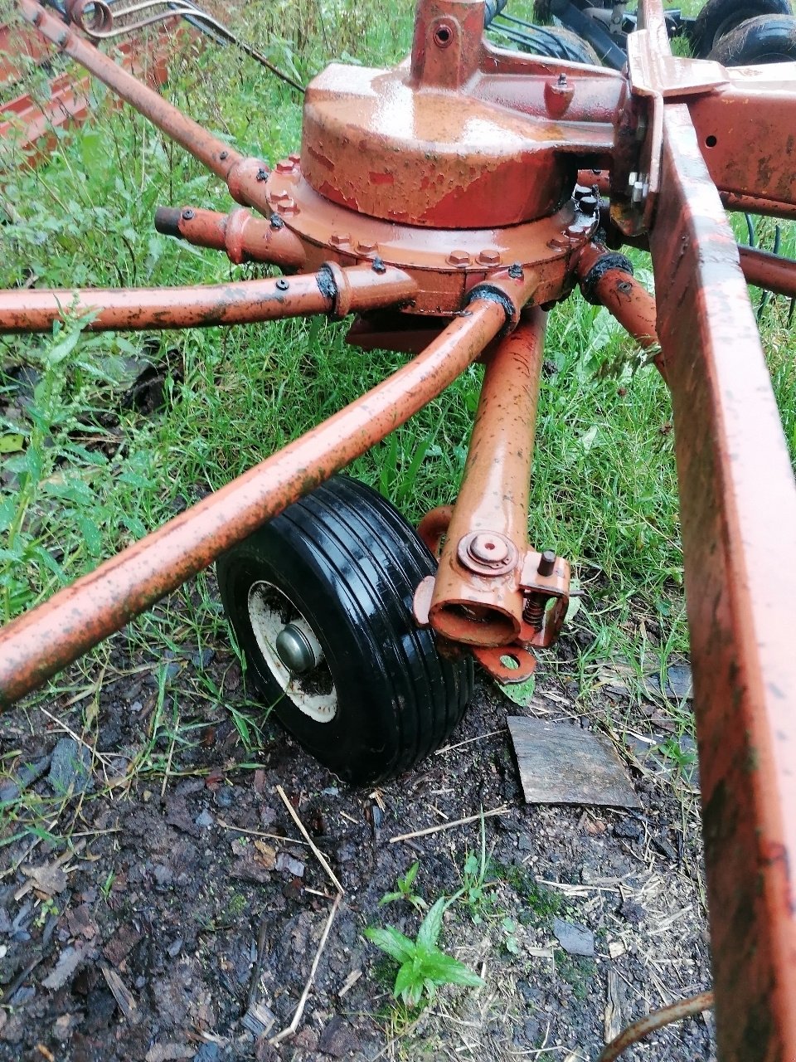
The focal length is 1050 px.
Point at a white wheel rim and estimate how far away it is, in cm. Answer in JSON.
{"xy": [265, 637], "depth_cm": 145.0}
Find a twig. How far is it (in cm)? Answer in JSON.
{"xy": [311, 977], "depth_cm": 125.3}
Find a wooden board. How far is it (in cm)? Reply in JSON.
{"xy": [568, 766], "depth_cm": 147.3}
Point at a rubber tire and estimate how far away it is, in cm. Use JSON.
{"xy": [352, 629], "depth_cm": 122.4}
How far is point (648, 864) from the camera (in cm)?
139.3
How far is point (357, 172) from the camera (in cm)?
132.9
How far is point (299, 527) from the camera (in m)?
1.27
